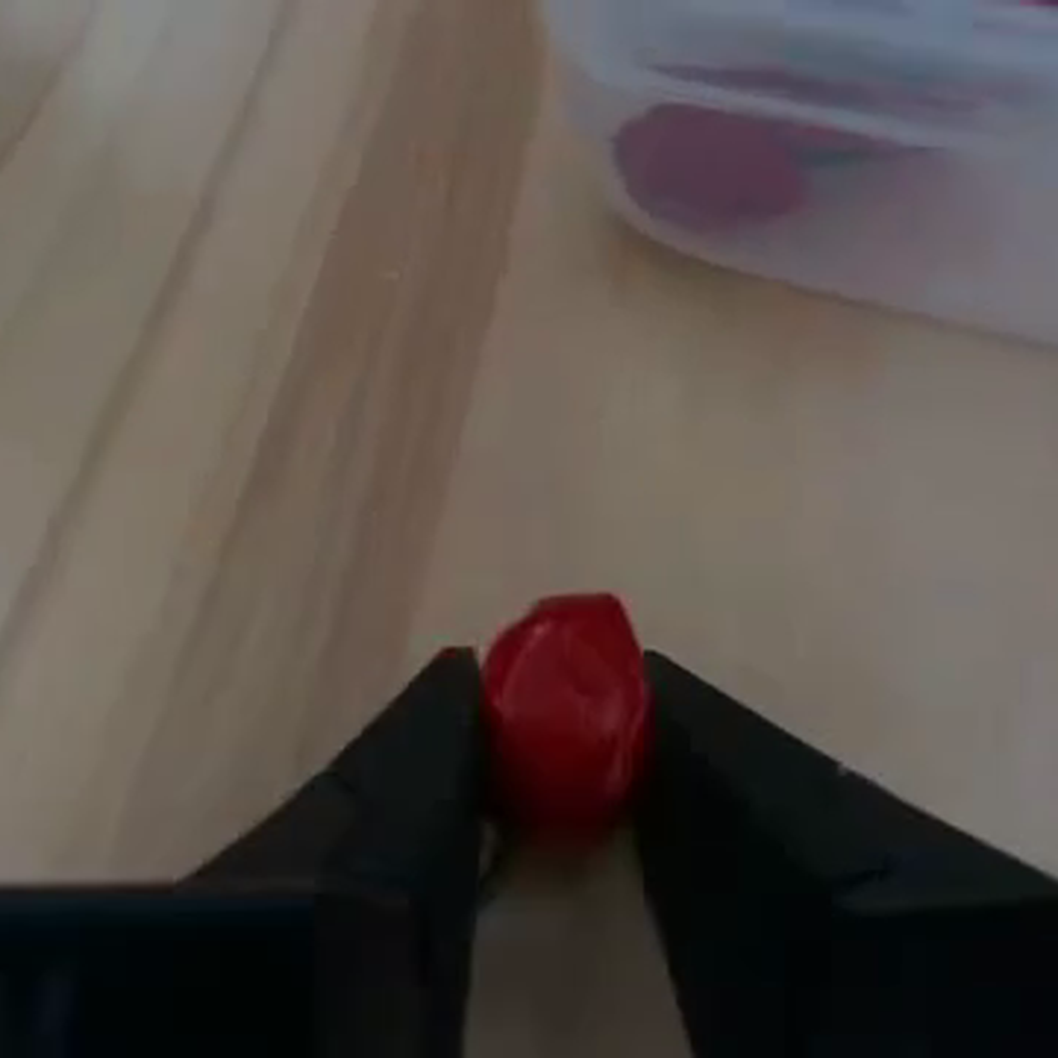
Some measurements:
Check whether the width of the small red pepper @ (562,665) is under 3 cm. yes
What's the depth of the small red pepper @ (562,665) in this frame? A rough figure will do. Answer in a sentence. The camera is 9 cm from the small red pepper @ (562,665).
